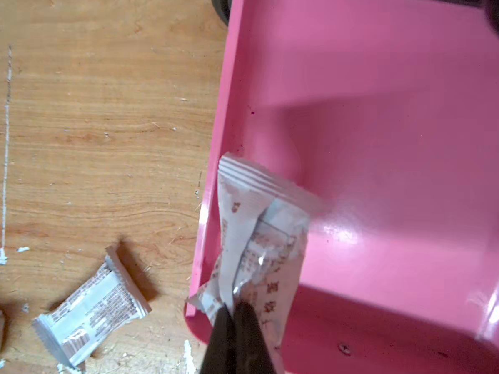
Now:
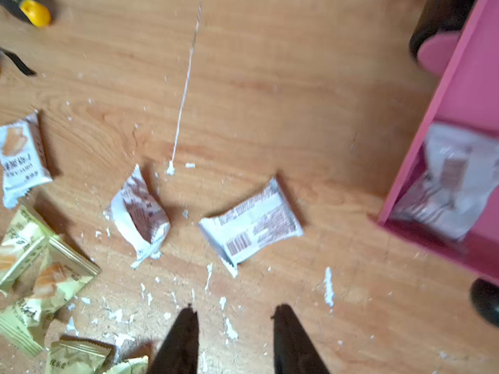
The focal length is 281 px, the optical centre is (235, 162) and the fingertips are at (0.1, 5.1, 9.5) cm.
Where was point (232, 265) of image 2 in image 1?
[73, 368]
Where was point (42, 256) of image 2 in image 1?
out of view
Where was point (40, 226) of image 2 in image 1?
out of view
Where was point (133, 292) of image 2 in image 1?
out of view
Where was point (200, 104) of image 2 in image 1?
[25, 172]
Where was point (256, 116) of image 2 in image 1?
[90, 175]
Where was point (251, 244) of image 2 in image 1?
[89, 339]
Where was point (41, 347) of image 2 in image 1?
out of view
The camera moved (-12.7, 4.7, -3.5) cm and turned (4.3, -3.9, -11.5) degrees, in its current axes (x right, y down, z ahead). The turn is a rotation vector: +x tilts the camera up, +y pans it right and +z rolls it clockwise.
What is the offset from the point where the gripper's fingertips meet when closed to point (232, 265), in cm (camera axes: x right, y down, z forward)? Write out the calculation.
Same point in image 1: (73, 368)
Lens distortion: small
With the camera's turn undone = (73, 368) rotated by (-4.3, 3.9, 11.5) degrees = (50, 357)
Disparity in x = 50 - 232 = -182 px
Pixels from centre = 50 - 235 = -185 px
Depth = (focal length × move right - pixels from centre × move ahead) / disparity = (281 × (-12.7) - (-185) × (-3.5)) / (-182) = (-3568.7 - 647.5) / (-182) = -4216.2 / (-182) = 23.2 cm
Right of the camera ≈ -0.3 cm
Down from the camera ≈ 8.0 cm
Offset = (right, down, depth) - fingertips = (-0.3, 8.0, 23.2) - (0.1, 5.1, 9.5) = (-0.4, 2.9, 13.7) cm
Would closing now pinch that exact spot? no
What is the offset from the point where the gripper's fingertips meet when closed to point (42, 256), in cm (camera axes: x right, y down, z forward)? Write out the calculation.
Same point in image 1: out of view, so can't triangulate
Depth ≈ 26.1 cm
Right of the camera ≈ -18.0 cm
Down from the camera ≈ 8.2 cm
Offset = (right, down, depth) - fingertips = (-18.0, 8.2, 26.1) - (0.1, 5.1, 9.5) = (-18.1, 3.1, 16.6) cm
Would closing now pinch that exact spot? no
